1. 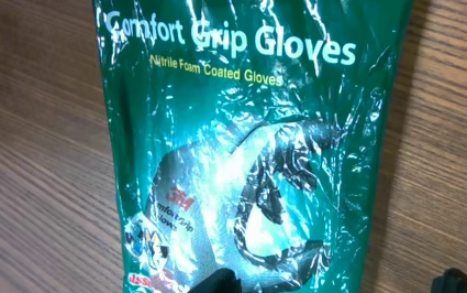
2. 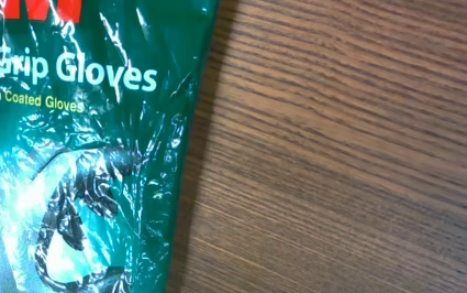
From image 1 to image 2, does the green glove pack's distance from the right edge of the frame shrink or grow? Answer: grow
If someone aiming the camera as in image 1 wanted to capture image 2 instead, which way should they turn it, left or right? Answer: right
